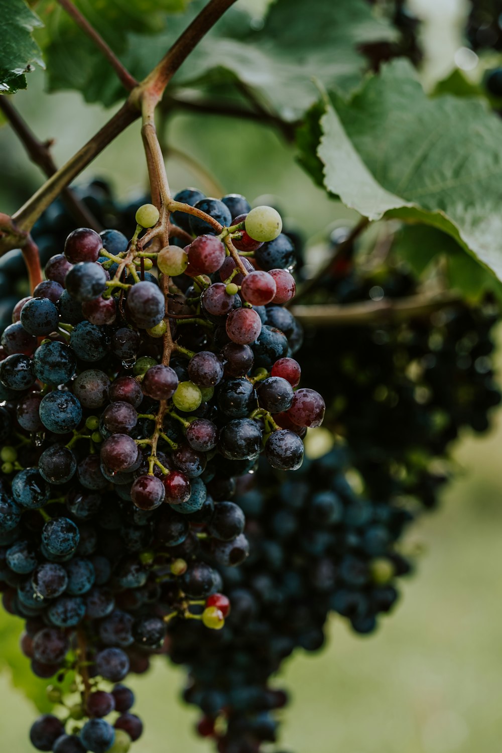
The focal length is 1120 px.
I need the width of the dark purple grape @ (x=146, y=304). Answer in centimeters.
I'd say 1.4 cm.
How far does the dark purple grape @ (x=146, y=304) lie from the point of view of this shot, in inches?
That's 13.1 in.
